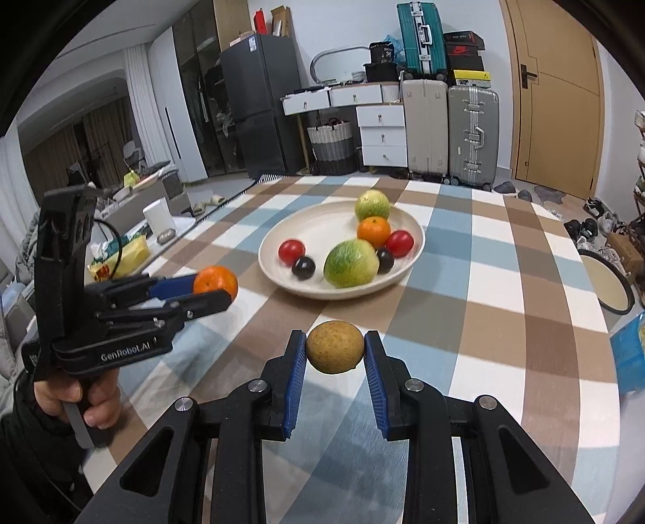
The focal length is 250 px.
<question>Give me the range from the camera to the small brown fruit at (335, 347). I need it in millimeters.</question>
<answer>It's about 110 millimeters away.</answer>
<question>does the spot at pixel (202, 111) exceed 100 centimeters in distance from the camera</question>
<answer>yes</answer>
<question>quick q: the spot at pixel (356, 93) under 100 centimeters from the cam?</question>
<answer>no</answer>
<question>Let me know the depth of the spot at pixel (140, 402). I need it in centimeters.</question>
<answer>Its depth is about 17.1 centimeters.</answer>
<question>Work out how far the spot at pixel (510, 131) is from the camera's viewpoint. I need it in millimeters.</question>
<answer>Maybe 1362 millimeters.</answer>
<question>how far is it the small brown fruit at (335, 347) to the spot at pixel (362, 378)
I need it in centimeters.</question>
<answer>8.6 centimeters or so.</answer>
